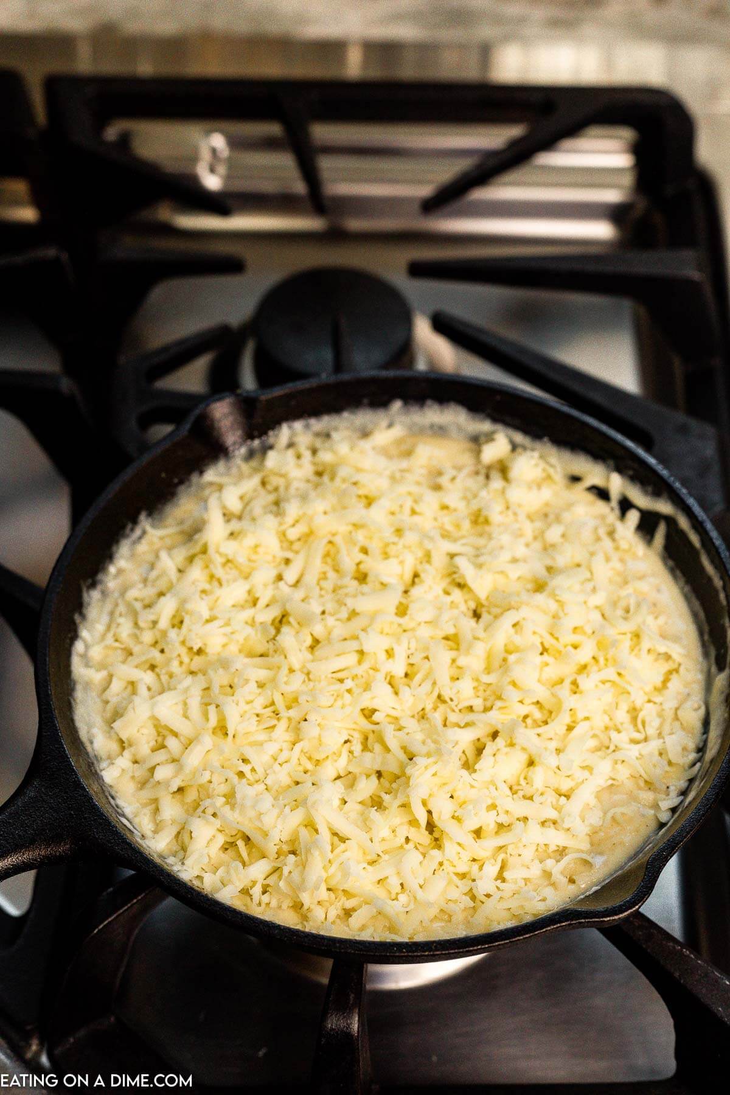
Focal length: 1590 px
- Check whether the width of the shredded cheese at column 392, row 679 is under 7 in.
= No.
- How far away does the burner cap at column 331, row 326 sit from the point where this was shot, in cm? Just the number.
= 73.7
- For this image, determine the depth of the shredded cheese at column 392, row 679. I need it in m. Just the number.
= 0.606
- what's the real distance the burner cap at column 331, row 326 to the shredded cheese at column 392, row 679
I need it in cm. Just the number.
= 20.3
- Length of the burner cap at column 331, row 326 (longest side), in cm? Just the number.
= 7.3
